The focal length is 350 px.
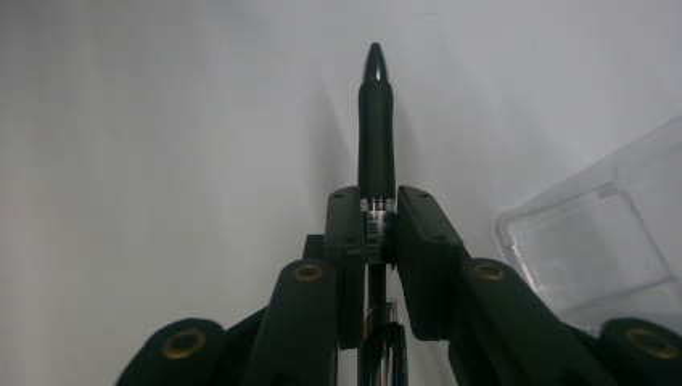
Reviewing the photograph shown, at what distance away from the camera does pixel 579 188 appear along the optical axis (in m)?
0.14

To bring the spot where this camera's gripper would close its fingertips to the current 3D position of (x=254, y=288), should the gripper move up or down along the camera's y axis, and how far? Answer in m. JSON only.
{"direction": "down", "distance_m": 0.027}

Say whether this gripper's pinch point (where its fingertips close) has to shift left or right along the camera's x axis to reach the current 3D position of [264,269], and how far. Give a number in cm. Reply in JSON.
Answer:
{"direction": "left", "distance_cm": 3.8}

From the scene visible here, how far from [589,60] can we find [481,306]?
163mm

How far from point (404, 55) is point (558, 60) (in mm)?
73

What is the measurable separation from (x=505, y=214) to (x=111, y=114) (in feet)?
0.56

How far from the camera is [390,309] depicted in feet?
0.29

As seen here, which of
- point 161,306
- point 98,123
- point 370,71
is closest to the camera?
point 370,71

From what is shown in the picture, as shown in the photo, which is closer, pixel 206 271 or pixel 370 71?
pixel 370 71

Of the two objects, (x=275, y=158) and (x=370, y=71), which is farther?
(x=275, y=158)

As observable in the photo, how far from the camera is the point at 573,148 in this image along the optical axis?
0.15 metres

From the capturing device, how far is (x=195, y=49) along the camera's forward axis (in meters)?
0.16

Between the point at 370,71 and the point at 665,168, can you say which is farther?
the point at 665,168

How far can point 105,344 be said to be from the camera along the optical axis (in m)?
0.12

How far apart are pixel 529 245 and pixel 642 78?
0.10 meters

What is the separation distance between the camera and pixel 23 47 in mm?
160

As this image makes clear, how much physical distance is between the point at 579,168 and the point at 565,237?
32 millimetres

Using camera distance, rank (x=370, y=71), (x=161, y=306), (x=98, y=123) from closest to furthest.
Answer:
(x=370, y=71)
(x=161, y=306)
(x=98, y=123)

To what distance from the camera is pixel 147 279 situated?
13.0 cm

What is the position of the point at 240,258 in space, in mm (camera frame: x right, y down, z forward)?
(-38, 24, 133)

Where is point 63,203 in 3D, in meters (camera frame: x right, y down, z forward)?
(-0.111, 0.004, 0.138)

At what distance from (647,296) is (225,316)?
0.16 m

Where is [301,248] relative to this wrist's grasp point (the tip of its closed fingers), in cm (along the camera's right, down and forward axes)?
(-2.4, 1.3, 2.3)

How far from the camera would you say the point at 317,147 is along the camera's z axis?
14.8cm

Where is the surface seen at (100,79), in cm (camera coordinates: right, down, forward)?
(-10.8, -5.1, 15.5)

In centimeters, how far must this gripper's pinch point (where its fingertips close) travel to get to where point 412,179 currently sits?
4.1

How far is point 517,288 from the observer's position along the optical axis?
64 millimetres
